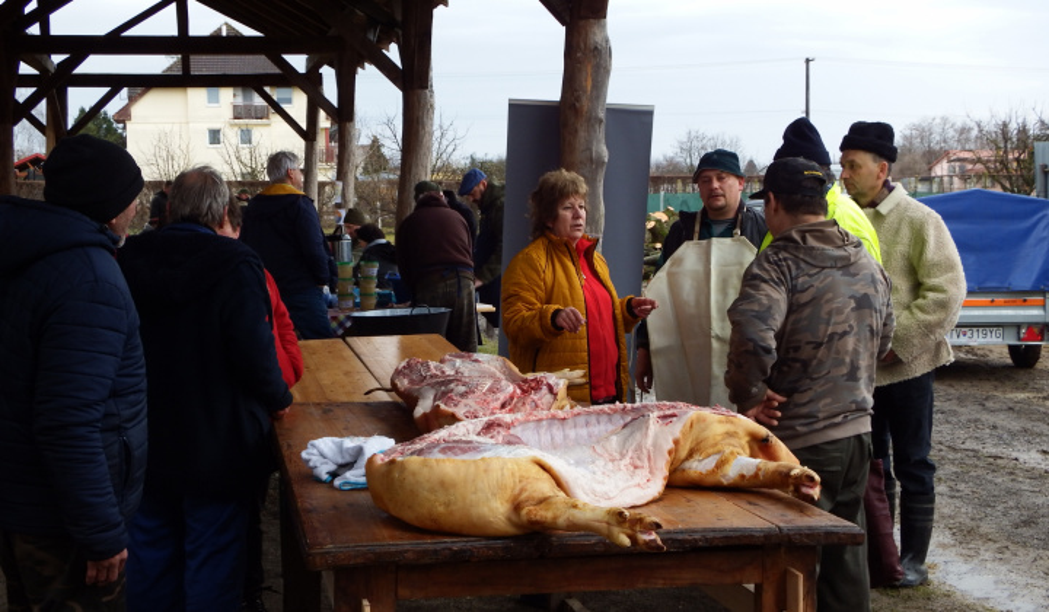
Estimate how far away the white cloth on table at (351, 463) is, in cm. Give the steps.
Endpoints: (306, 446), (395, 443)
Real size ≈ 22.0 cm
Size in pixels = sqrt((395 - 306)^2 + (446 - 443)^2) = 89 px
Focal length ≈ 1100 px
Distance from the camera = focal length * real size / size in pixels = 1100 * 22.0 / 89 = 271.9 cm
